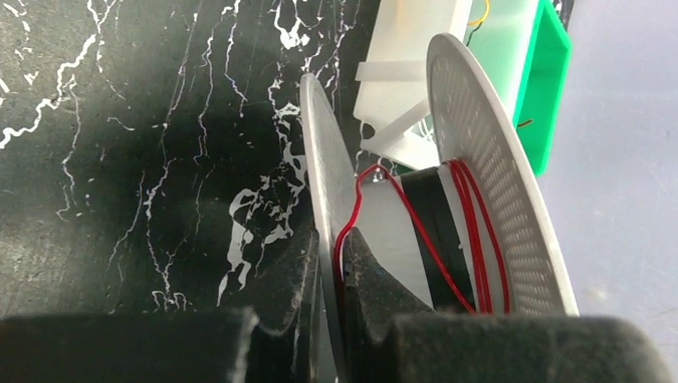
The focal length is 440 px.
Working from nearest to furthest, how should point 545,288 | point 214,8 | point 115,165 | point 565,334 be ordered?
point 565,334 → point 545,288 → point 115,165 → point 214,8

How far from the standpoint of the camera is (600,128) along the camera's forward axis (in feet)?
2.192

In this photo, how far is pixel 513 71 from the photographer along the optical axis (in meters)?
0.358

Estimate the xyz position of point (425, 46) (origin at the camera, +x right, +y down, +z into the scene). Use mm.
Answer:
(58, -97, 288)

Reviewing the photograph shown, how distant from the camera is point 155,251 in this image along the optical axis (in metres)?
0.231

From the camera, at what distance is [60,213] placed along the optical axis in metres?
0.195

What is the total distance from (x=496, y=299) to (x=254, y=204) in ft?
0.526

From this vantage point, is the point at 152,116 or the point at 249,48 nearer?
the point at 152,116

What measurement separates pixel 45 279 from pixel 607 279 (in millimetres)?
684

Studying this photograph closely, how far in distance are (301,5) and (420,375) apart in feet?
0.918

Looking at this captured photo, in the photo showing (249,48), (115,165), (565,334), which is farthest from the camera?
(249,48)

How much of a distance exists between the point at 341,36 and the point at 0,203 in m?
0.224

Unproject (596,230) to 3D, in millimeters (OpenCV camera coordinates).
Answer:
(386, 58, 648)

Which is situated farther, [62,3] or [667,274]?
[667,274]

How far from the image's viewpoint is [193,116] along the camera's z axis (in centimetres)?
23.4

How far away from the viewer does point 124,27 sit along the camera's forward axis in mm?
200

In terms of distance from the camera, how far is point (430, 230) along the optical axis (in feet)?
0.657

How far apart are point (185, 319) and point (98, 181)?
0.199 meters

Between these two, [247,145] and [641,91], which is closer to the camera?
[247,145]

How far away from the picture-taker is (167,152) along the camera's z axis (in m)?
0.227

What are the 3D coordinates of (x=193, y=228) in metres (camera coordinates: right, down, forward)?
(-0.082, 0.021, 0.246)

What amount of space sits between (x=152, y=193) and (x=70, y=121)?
0.169 feet

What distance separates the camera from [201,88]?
0.770 ft
